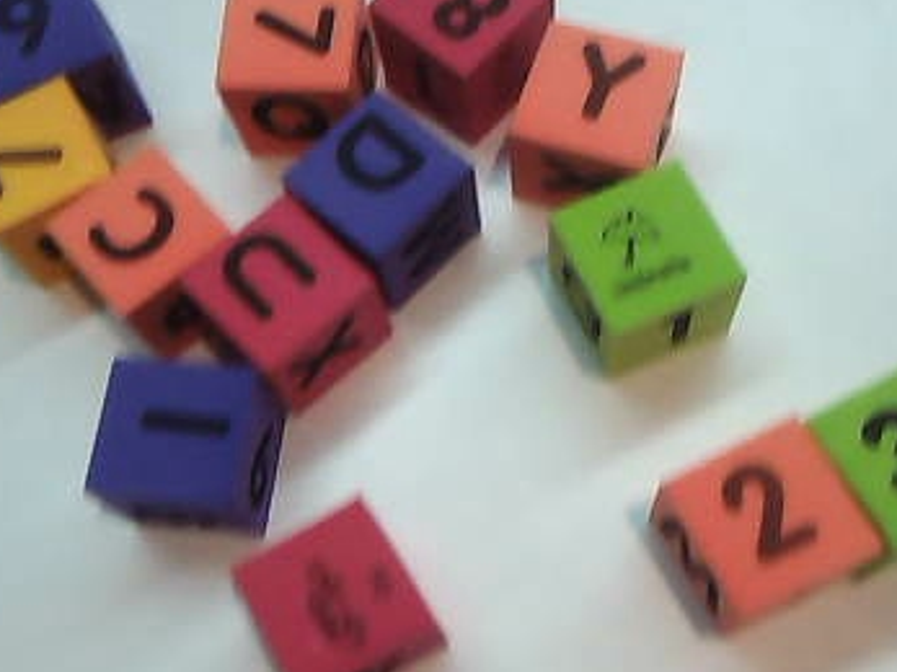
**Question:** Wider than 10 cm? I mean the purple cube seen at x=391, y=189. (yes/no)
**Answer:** No.

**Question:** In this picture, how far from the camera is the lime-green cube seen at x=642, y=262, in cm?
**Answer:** About 39.9 cm.

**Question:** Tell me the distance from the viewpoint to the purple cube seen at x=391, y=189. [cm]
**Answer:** It's about 41.6 cm away.

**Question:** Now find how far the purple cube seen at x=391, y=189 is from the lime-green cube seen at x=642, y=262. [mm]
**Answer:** That's roughly 92 mm.

